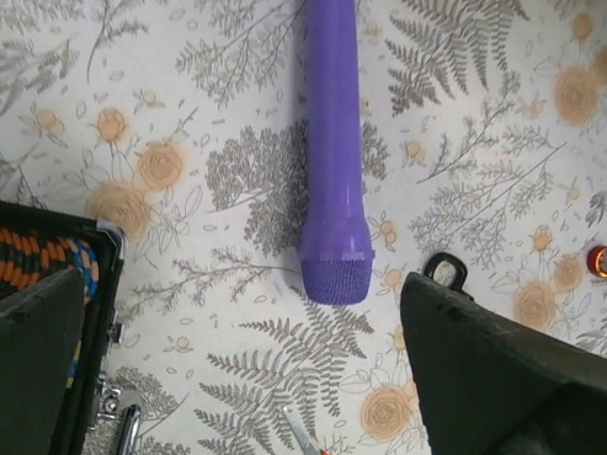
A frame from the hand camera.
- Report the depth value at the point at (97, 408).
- ~28.8cm.
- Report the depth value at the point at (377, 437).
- ~39.4cm.
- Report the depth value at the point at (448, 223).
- ~40.7cm.
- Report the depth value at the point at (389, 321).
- ~39.3cm.
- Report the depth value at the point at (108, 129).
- ~31.6cm.
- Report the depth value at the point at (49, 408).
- ~11.9cm.
